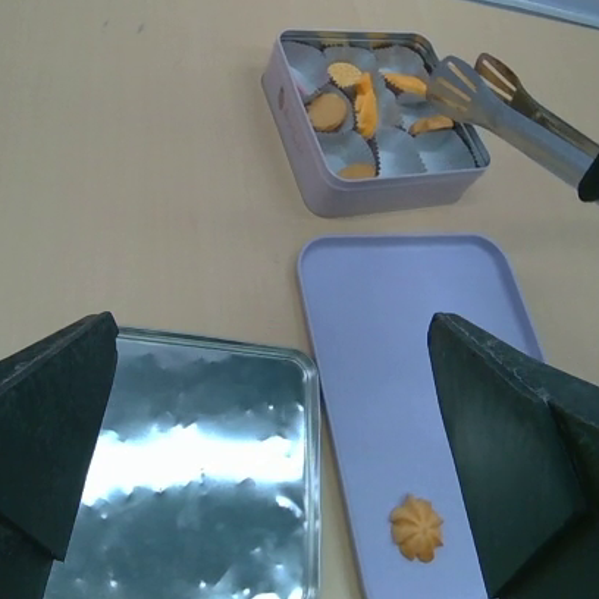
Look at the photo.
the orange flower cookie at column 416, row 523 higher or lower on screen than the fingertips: lower
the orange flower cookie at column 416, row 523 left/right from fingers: right: 0.094 m
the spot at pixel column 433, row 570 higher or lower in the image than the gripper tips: lower
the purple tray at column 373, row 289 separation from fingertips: 0.366 m
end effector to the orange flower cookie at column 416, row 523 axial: 0.031 m
